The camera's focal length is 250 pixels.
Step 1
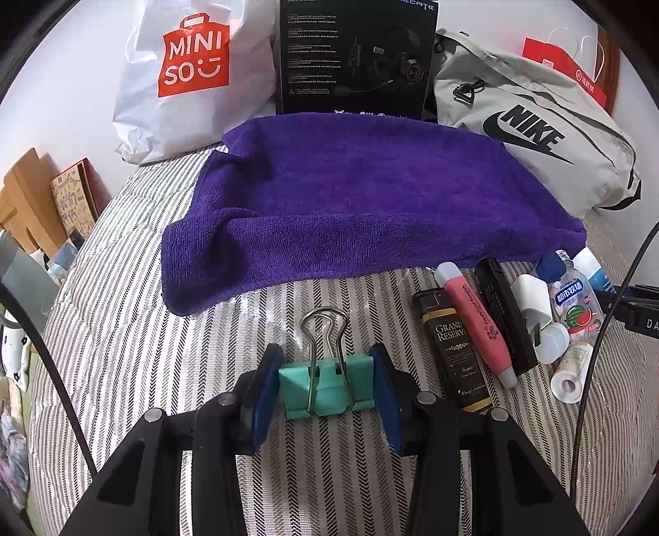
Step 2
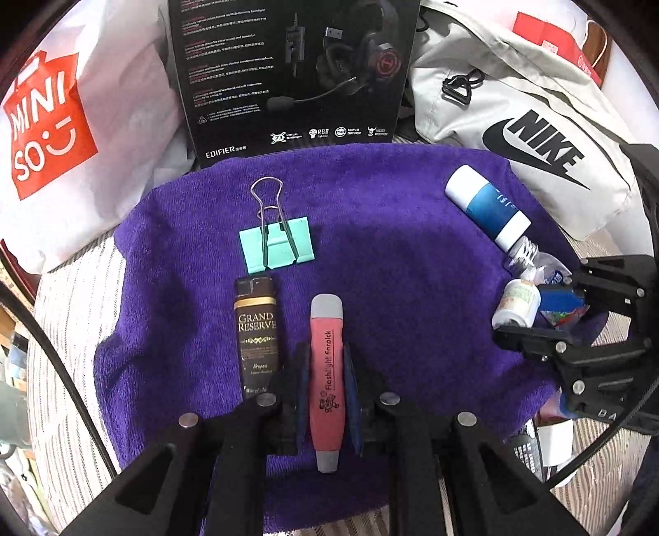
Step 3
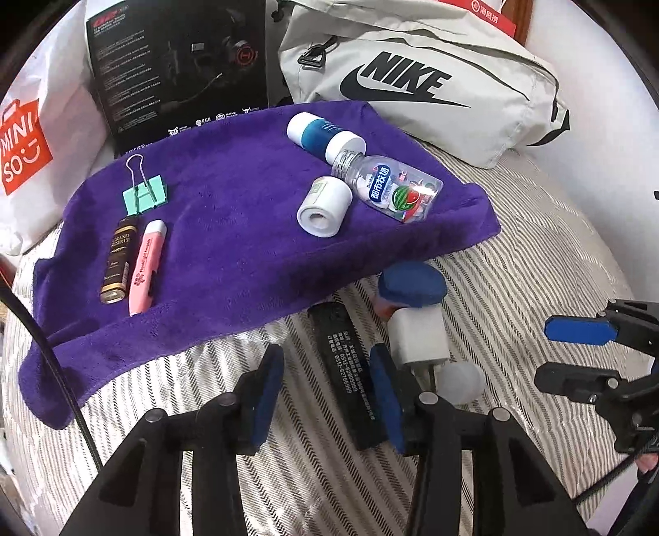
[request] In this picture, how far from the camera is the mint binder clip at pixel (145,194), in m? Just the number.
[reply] 0.169
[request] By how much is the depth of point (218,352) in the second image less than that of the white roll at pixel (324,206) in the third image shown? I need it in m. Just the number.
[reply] 0.022
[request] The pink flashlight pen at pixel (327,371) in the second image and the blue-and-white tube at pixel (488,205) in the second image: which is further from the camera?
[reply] blue-and-white tube
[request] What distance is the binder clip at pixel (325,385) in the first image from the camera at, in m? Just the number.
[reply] 0.103
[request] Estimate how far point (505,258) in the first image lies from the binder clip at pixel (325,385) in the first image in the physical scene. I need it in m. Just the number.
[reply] 0.161
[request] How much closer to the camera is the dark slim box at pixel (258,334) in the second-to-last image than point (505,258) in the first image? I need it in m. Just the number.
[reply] 0.035
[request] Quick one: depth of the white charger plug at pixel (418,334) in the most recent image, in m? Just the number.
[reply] 0.116
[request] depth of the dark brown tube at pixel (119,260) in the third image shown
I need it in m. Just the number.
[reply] 0.139
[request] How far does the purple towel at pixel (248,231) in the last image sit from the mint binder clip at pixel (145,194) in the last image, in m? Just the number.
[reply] 0.112
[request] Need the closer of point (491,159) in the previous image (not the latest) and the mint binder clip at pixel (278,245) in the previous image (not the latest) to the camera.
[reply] mint binder clip at pixel (278,245) in the previous image (not the latest)
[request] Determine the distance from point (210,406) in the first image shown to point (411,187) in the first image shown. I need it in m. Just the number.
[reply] 0.224
